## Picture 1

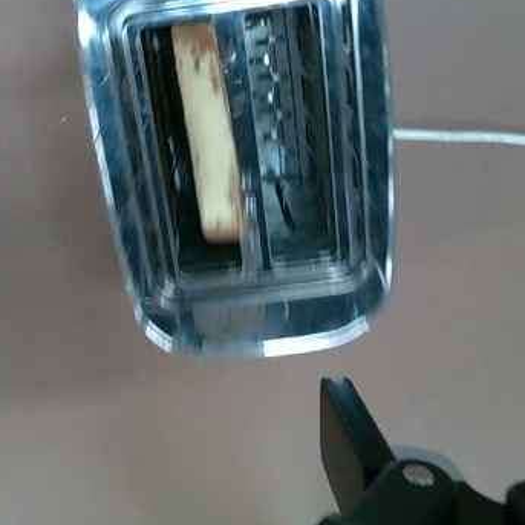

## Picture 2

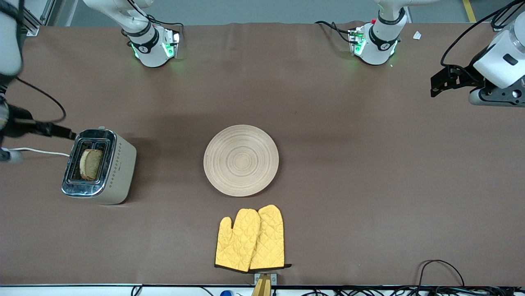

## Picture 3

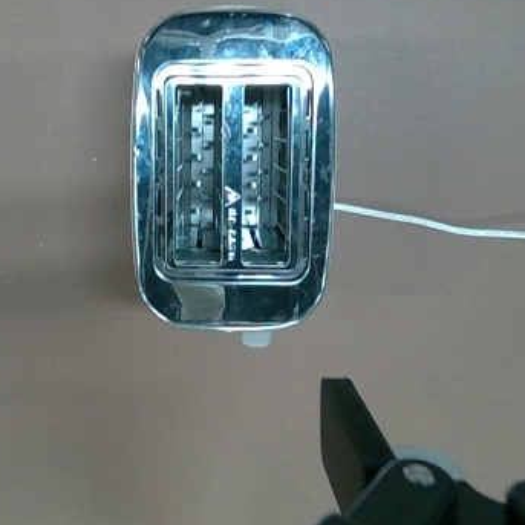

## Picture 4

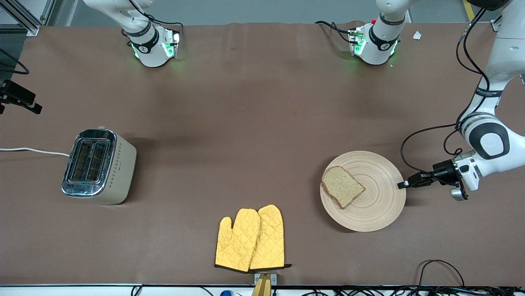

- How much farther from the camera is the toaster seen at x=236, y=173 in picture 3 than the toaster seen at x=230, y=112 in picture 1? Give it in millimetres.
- 155 mm
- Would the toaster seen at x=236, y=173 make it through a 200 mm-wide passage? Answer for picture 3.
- Yes
